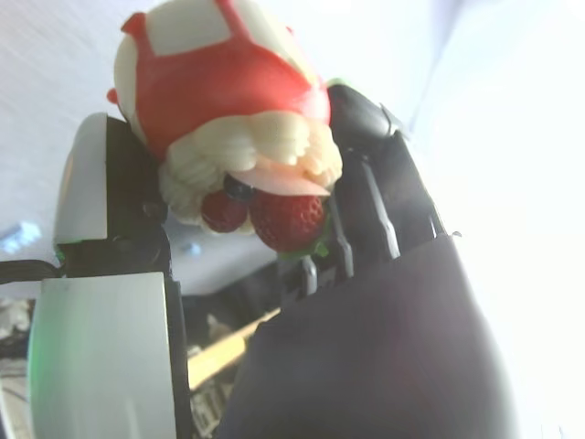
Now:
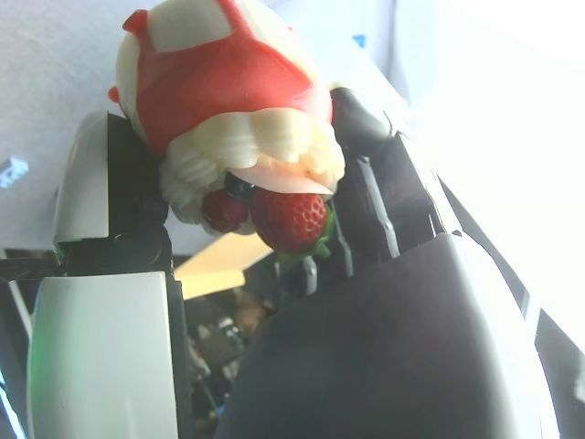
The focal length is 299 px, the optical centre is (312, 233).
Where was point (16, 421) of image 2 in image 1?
out of view
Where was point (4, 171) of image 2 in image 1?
[11, 235]
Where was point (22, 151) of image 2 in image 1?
[36, 217]
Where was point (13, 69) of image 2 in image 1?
[50, 149]
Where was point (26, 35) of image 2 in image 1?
[73, 120]
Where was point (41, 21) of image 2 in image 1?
[93, 108]
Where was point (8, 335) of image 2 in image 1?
out of view
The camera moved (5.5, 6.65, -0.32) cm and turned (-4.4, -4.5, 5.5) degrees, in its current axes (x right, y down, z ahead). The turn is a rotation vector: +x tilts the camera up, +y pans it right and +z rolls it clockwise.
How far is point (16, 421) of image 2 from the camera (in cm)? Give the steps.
Same point in image 1: out of view, so can't triangulate
Estimated depth ≈ 45.4 cm
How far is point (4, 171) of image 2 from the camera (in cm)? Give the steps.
Same point in image 1: (11, 235)
Lens distortion: too large to triangulate
Estimated depth ≈ 28.1 cm
